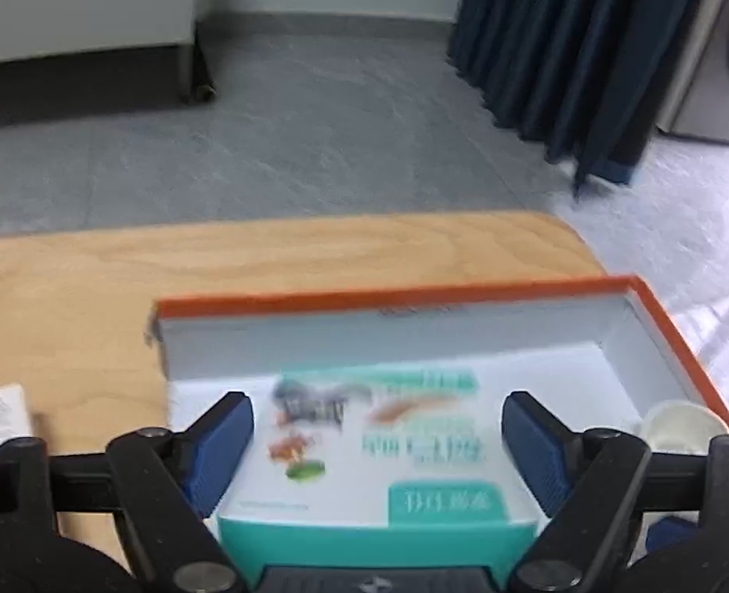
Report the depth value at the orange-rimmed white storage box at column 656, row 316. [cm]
From the lens, the orange-rimmed white storage box at column 656, row 316 is about 26.4 centimeters away.

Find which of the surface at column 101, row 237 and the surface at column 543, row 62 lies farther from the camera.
Comparing how far the surface at column 101, row 237 and the surface at column 543, row 62 are from the camera, the farther is the surface at column 543, row 62.

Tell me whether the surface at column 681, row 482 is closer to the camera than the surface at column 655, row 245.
Yes

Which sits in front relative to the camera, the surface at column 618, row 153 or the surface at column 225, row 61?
Looking at the surface at column 618, row 153 and the surface at column 225, row 61, the camera sits closer to the surface at column 618, row 153.

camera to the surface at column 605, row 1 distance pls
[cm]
The estimated depth of the surface at column 605, row 1 from the camera is 96.4 centimeters.

